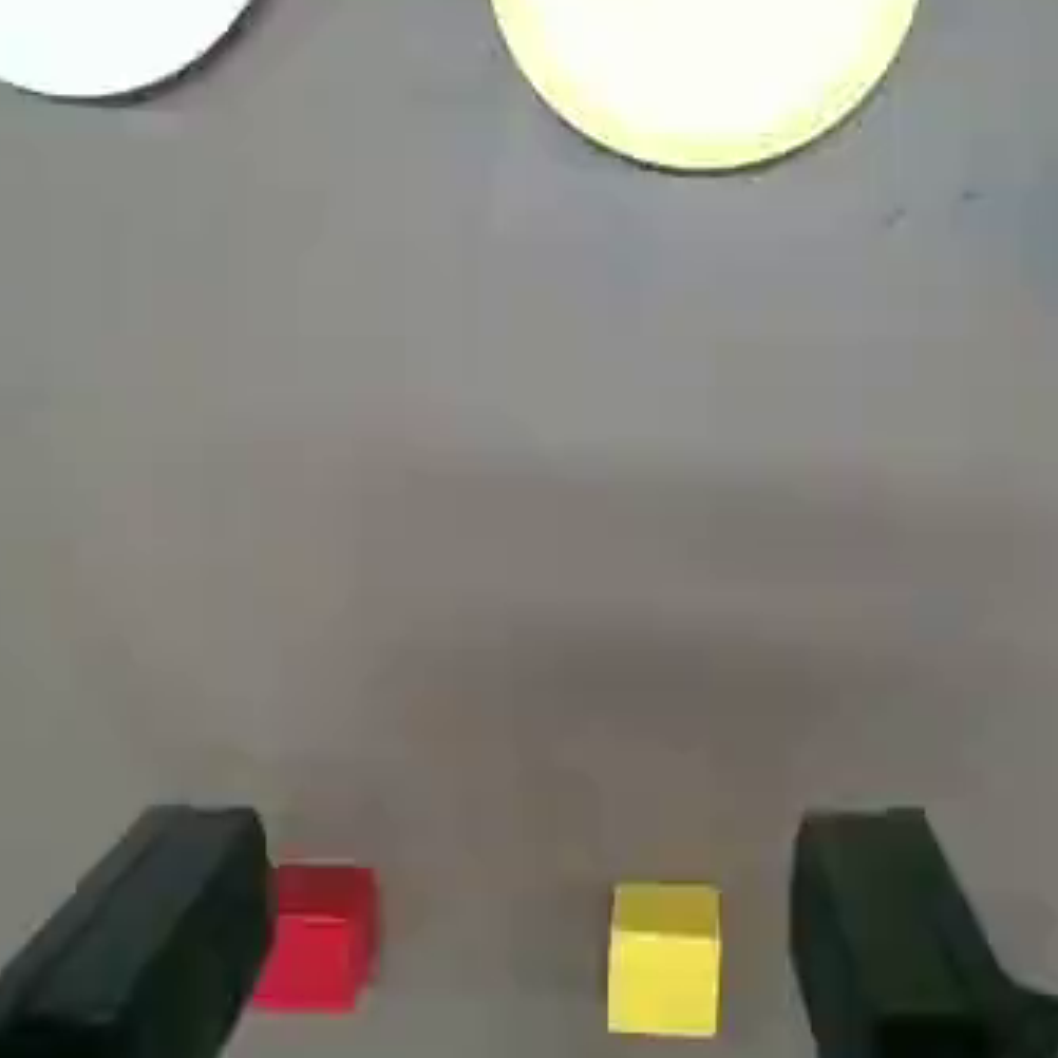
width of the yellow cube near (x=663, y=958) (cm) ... 5
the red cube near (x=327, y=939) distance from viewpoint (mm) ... 546
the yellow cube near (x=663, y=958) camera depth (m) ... 0.54
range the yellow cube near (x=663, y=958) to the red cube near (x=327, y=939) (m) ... 0.15
